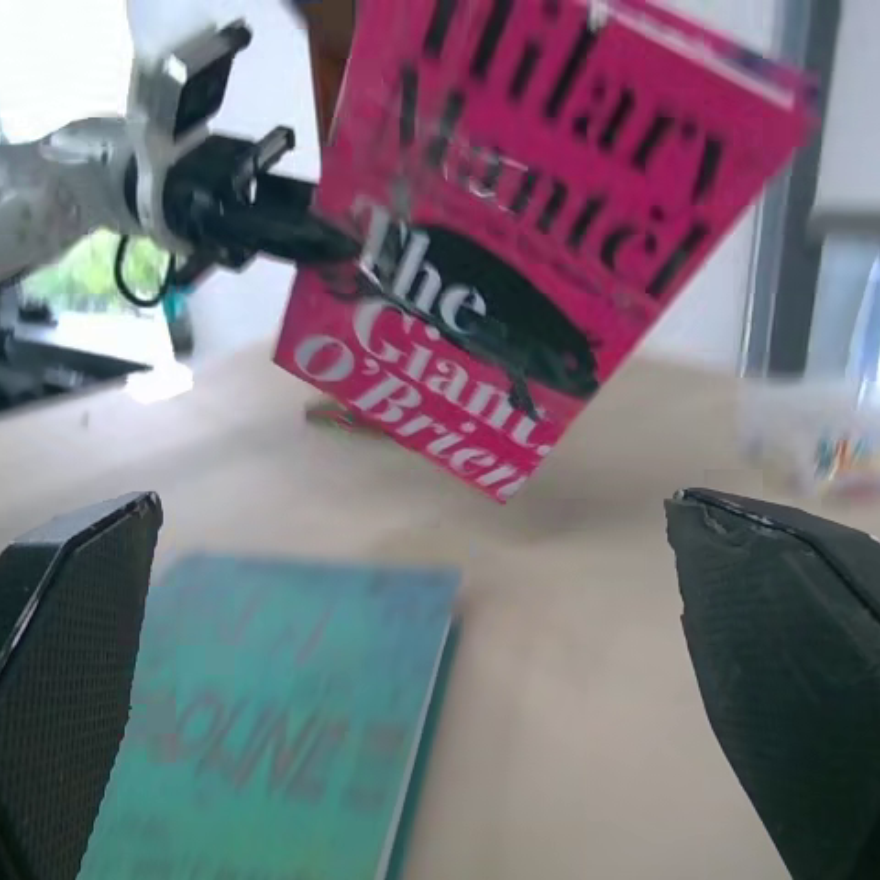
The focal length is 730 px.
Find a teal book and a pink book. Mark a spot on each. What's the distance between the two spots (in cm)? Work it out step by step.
Teal book: at (288, 677), depth ~ 31.6 cm
Pink book: at (541, 164), depth ~ 29.1 cm
Difference across the image ~ 23.9 cm
Depth difference = 31.6 - 29.1 = 2.5 cm
Straight-line distance = sqrt(difference across the image**2 + depth difference**2) = sqrt(23.9**2 + 2.5**2) = 24.0 cm
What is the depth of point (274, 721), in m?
0.296
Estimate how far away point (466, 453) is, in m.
0.400
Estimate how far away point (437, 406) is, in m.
0.388
